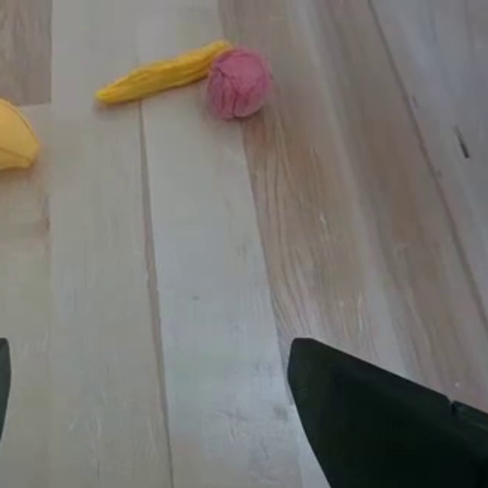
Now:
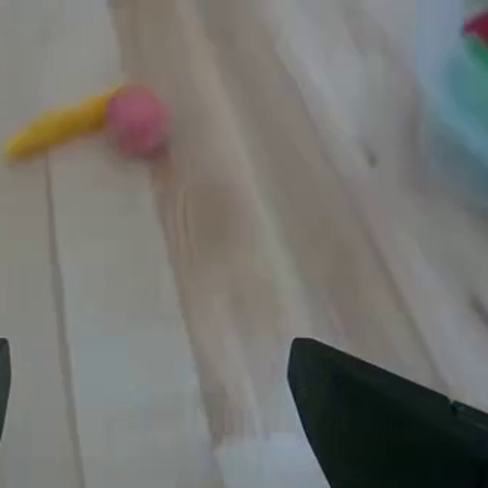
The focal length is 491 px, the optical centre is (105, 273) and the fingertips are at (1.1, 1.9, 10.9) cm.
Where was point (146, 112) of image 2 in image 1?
[252, 78]
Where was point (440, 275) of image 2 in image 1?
out of view
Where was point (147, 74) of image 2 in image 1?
[250, 36]
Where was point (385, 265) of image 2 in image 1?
[466, 256]
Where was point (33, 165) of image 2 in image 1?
[126, 114]
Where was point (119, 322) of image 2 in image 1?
[206, 285]
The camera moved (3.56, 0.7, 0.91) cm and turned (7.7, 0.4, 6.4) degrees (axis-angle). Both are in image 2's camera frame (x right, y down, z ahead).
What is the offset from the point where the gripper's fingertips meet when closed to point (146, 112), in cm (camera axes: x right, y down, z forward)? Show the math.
Same point in image 1: (252, 78)
Lens distortion: small
With the camera's turn undone = (252, 78) rotated by (-7.7, -0.4, -6.4) degrees = (224, 137)
Disparity in x = 224 - 146 = 78 px
Pixels from centre = 224 - 105 = 119 px
Depth = (focal length * move right - pixels from centre * move ahead) / disparity = (491 * 3.56 - 119 * 0.91) / 78 = (1747.96 - 108.29) / 78 = 1639.67 / 78 = 21.0 cm
Right of the camera = (x - centre x) * depth / focal length = (146 - 105) * 21.0 / 491 = 1.8 cm
Down from the camera = (y - centre y) * depth / focal length = (112 - 273) * 21.0 / 491 = -6.9 cm
Offset = (right, down, depth) - fingertips = (1.8, -6.9, 21.0) - (1.1, 1.9, 10.9) = (0.7, -8.8, 10.1) cm
Would the fingertips close on that exact spot? no
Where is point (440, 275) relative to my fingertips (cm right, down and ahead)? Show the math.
Same point in image 1: out of view, so can't triangulate
Depth by eye ~ 17.8 cm
Right of the camera ~ 12.3 cm
Down from the camera ~ 0.1 cm
Offset = (right, down, depth) - fingertips = (12.3, 0.1, 17.8) - (1.1, 1.9, 10.9) = (11.2, -1.8, 6.9) cm
Would the fingertips close on that exact spot? no
